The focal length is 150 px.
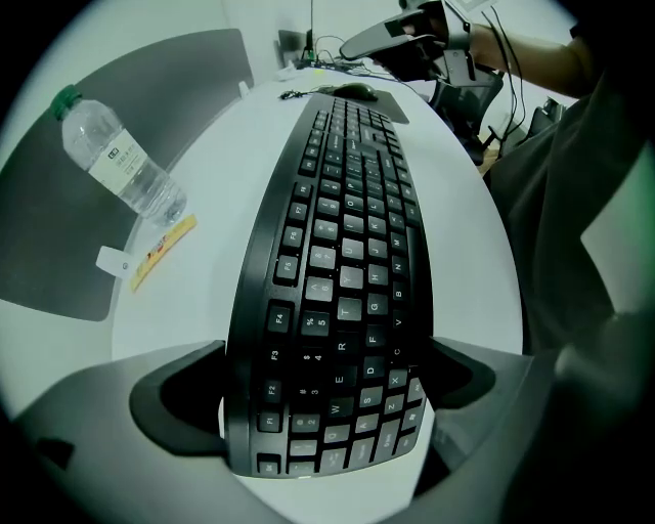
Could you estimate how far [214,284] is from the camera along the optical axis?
5.42 inches

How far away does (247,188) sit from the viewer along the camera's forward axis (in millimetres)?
175

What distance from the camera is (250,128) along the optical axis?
0.232 metres

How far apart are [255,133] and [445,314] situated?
401mm

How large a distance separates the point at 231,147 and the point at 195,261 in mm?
214

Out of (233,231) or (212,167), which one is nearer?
(233,231)

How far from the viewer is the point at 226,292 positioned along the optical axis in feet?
0.444

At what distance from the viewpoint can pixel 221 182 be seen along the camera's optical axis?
18.2 cm

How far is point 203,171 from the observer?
0.636 ft

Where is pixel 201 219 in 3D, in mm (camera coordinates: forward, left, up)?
(163, 163, 56)

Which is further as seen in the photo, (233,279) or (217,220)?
(217,220)

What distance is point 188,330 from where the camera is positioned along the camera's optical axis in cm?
12.2

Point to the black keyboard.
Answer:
(348,236)

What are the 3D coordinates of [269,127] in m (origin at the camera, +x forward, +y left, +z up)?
(0.227, 0.109, 0.258)

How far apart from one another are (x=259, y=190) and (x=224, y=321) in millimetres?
155

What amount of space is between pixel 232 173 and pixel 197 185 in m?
0.066

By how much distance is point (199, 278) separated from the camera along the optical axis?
13.9cm

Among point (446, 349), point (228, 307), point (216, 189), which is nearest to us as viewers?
point (446, 349)
